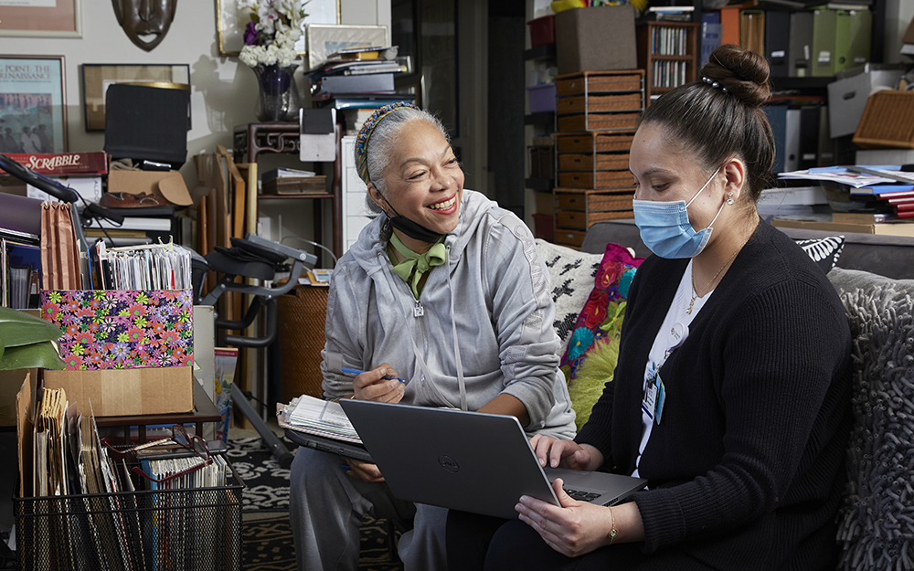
Input: closest to cam between the colorful embroidered pillow at x=601, y=305 and the cardboard box at x=123, y=350?
Output: the cardboard box
Input: what is distance between the white pillow at x=568, y=284 and the blue surgical mask at x=672, y=227
Output: 0.81 meters
Input: what's the real distance the cardboard box at x=123, y=350 to the woven storage basket at x=302, y=340
Output: 1.57 meters
Input: depth from camera for the silver laptop at x=469, y=459
Output: 1.89 meters
Input: Given 7 meters, is the woven storage basket at x=302, y=340 nearer the camera than that? True or false?
Output: true
